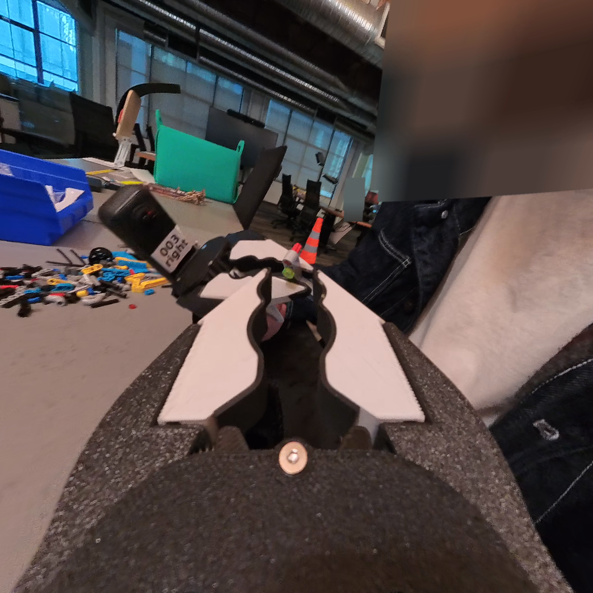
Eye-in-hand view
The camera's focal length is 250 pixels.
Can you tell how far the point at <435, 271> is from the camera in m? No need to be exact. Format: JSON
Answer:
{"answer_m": 0.3}
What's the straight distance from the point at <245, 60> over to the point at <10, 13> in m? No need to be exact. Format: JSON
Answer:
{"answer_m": 3.9}
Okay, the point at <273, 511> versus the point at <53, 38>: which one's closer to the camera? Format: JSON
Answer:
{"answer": "point at <273, 511>"}
